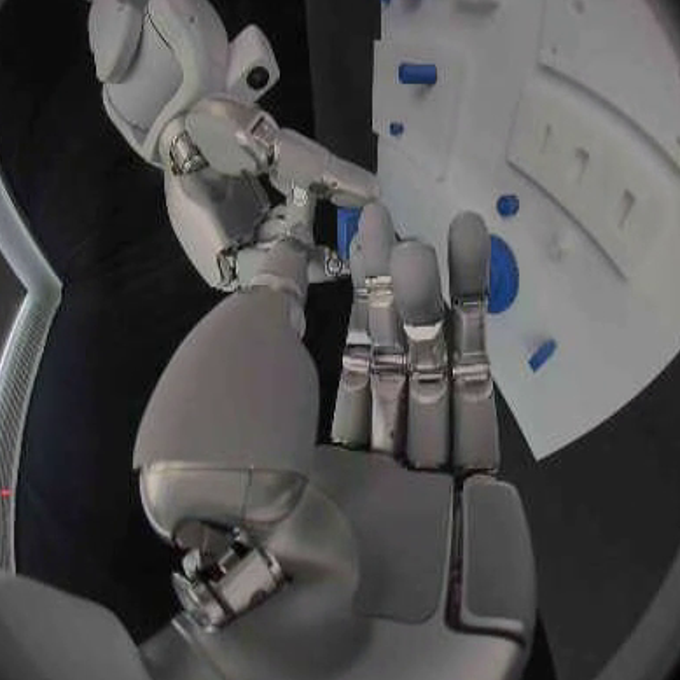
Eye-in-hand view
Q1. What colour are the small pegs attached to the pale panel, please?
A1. Blue

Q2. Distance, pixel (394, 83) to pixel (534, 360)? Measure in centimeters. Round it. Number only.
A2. 26

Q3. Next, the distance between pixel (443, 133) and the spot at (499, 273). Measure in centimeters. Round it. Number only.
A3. 11

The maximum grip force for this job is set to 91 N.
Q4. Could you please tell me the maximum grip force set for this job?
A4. 91 N

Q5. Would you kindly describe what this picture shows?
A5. A grey robotic hand with jointed metal fingers is seen close up, with another similar robotic hand near the top left and a pale panel with several pegs behind them on a dark background.

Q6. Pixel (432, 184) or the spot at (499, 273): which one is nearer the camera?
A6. spot at (499, 273)

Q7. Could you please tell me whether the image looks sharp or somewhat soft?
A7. The image looks somewhat soft and grainy, with little fine detail.

